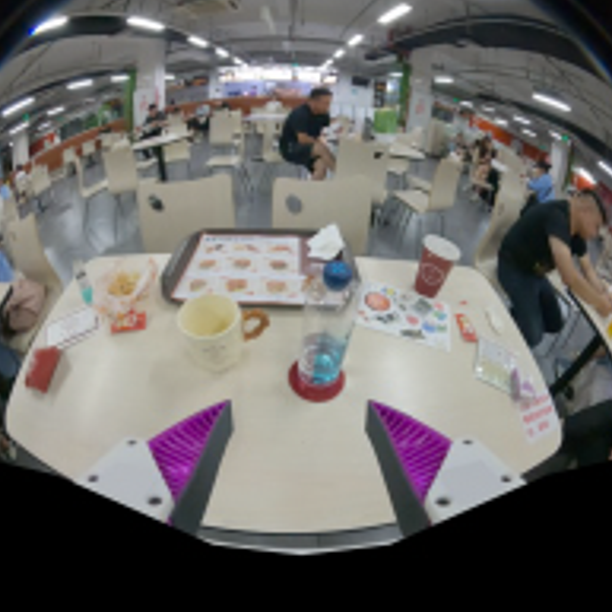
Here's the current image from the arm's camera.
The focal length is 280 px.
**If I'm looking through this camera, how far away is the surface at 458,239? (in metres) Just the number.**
2.59

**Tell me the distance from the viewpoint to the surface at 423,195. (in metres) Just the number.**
2.09

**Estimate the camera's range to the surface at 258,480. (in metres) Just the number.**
0.31

